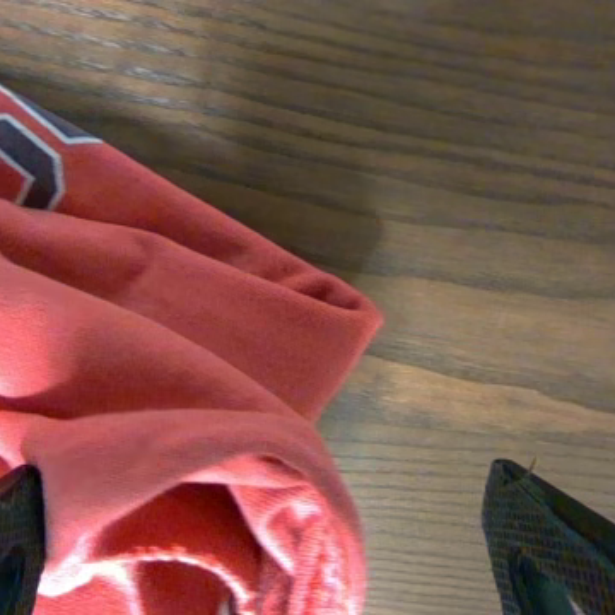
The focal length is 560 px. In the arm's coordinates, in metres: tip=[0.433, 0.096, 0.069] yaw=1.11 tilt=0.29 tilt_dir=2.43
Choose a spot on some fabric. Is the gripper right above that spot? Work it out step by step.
Fabric: pixel (2, 310)
Spot straight below the gripper: (243, 380)
Error right in the picture ≈ -0.050 m
Error up in the picture ≈ 0.031 m
Picture right, in the arm's axes = (cos(yaw), sin(yaw)) = (cos(1.11), sin(1.11)) = (0.445, 0.896)
Picture up, in the arm's axes = (-sin(yaw), cos(yaw)) = (-0.896, 0.445)
Move = error right * picture right + error up * picture up = -0.050 * (0.445, 0.896) + 0.031 * (-0.896, 0.445) = (-0.050, -0.031) m
New position = tip + move = (0.433, 0.096) + (-0.050, -0.031) = (0.383, 0.065) m
Length of the move = sqrt((-0.050)^2 + (-0.031)^2) = 0.059 m
Lined up (within 0.02 m)? 0.059 >= 0.02, so no
